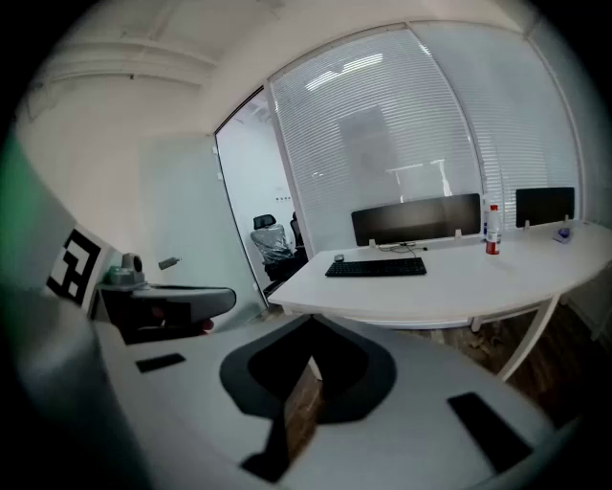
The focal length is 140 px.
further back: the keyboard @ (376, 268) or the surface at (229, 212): surface at (229, 212)
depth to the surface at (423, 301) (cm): 35.8
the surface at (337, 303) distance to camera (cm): 48.9
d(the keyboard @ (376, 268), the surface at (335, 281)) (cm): 19.4
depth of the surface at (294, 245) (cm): 265.1
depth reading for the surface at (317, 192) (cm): 102.5
